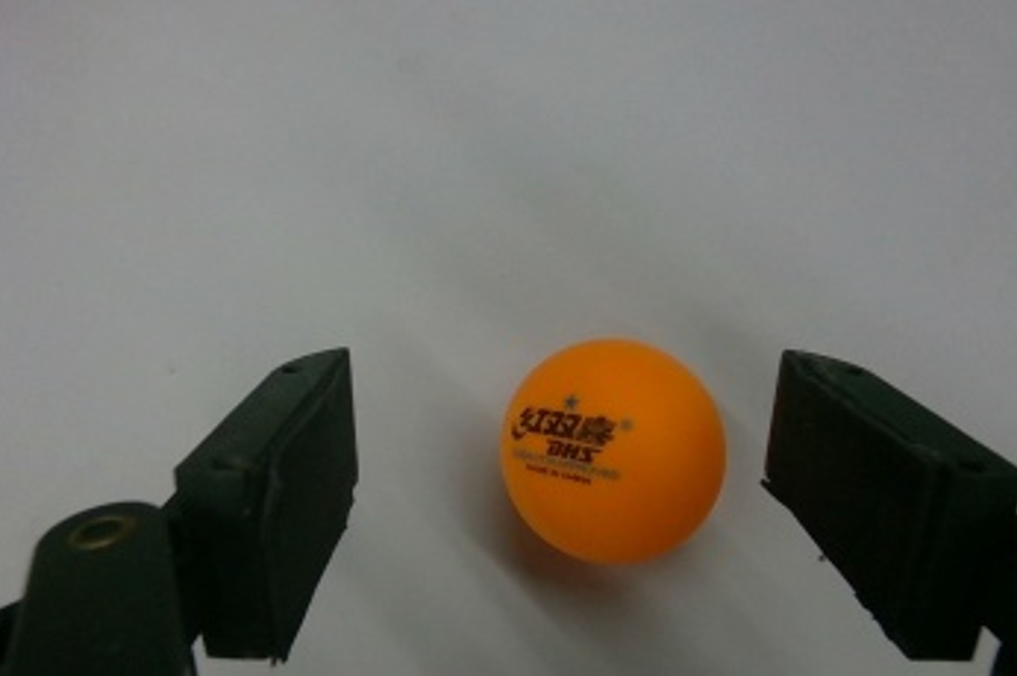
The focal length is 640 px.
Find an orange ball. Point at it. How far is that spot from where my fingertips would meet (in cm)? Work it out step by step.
Where the fingertips would meet: pixel (561, 389), depth ~ 11.2 cm
Orange ball: pixel (612, 424), depth ~ 9.7 cm
Forward = object depth - fingertip depth = 9.7 - 11.2 = -1.5 cm
Right of the fingertips ~ 0.7 cm
Down from the fingertips ~ 0.5 cm
Straight-line distance = sqrt(forward**2 + right**2 + down**2) = sqrt((-1.5)**2 + 0.7**2 + 0.5**2) = 1.7 cm
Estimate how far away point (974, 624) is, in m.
0.07
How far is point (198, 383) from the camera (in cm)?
13.5
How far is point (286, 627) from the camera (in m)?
0.07
